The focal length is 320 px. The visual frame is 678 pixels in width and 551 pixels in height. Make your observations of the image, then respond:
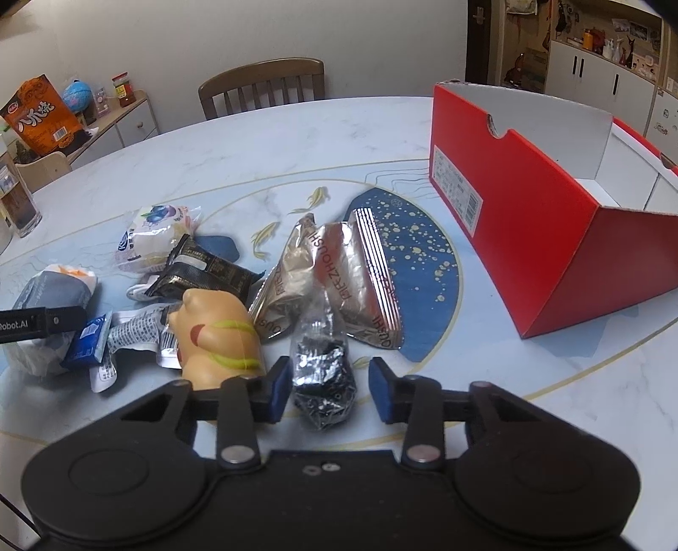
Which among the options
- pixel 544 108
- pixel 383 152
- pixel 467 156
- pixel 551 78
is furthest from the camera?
pixel 551 78

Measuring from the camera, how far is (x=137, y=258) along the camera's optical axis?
219mm

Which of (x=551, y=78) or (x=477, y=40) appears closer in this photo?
(x=551, y=78)

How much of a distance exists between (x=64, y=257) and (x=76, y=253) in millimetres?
27

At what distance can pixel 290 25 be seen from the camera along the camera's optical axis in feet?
2.71

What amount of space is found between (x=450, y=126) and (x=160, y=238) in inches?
10.20

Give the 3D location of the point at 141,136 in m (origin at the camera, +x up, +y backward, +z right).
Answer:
(0.562, -0.898, -0.698)

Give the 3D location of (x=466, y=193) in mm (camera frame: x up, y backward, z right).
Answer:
(80, -237, 112)

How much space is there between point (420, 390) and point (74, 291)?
273 mm

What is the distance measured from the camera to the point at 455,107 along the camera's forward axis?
0.21m

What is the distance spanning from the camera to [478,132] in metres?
0.19

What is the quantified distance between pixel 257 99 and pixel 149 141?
638 millimetres

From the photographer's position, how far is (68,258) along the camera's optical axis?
0.963 feet

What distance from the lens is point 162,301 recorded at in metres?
0.23

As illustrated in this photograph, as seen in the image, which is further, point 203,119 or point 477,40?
point 477,40

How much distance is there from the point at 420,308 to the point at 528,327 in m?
0.08

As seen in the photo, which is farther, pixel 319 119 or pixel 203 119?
pixel 203 119

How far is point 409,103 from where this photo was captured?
0.51m

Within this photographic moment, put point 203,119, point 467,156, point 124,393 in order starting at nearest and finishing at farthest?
point 124,393 → point 467,156 → point 203,119

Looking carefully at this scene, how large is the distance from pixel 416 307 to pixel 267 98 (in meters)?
1.13

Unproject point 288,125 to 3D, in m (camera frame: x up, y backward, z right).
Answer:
(0.266, -0.457, -0.071)

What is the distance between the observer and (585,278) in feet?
0.45

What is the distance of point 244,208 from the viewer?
1.003 ft
